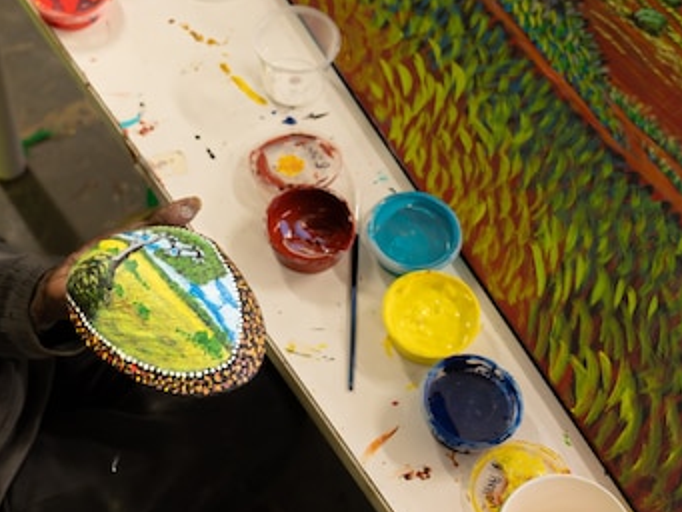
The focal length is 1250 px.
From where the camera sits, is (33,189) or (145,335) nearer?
(145,335)

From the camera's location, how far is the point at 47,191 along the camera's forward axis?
2.51 m

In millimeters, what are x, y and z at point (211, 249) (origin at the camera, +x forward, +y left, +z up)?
(1362, 142, 8)

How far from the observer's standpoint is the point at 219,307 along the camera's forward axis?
4.35ft

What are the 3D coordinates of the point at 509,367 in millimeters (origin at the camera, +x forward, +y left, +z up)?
(1376, -178, -118)

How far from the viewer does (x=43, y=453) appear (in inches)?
62.9

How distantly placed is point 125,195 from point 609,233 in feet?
4.28

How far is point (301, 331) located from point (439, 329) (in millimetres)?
150

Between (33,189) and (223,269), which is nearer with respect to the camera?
(223,269)

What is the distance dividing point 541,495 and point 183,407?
0.55 metres

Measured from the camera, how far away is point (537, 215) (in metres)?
1.47

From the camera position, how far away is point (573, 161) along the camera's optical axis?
1.50 meters

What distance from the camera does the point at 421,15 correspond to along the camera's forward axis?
1.59 meters

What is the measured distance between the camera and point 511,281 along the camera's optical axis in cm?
143

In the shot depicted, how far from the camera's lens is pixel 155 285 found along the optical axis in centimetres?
134

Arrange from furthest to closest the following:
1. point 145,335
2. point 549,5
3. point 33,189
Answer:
point 33,189
point 549,5
point 145,335

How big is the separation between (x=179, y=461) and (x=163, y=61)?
52cm

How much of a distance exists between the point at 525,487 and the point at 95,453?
615 mm

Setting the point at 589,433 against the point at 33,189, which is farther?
the point at 33,189

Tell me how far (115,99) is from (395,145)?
0.34 m

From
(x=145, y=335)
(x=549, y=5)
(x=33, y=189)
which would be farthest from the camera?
(x=33, y=189)

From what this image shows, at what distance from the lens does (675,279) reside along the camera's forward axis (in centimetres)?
144

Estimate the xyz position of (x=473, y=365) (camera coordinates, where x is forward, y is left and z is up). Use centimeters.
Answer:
(135, -14, -11)
